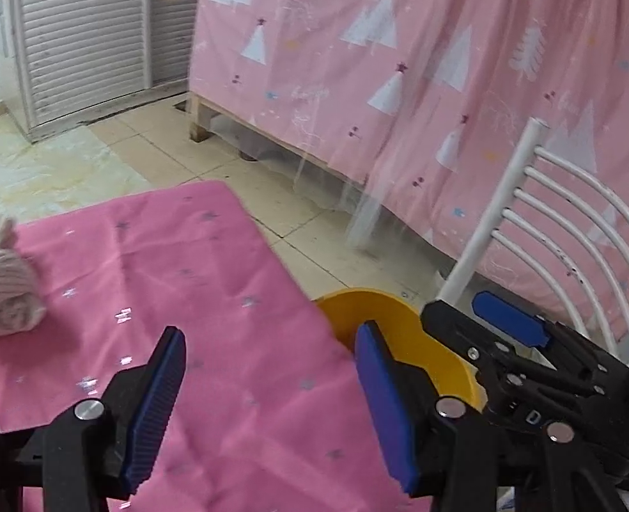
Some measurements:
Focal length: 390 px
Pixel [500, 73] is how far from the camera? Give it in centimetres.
96.8 cm
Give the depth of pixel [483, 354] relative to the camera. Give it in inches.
6.4 in
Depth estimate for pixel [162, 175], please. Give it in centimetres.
156.6 cm
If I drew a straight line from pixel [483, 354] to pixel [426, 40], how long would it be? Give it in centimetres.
113.7 cm
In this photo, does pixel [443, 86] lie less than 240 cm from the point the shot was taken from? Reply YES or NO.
YES
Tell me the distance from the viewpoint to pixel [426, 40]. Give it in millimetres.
1026 mm
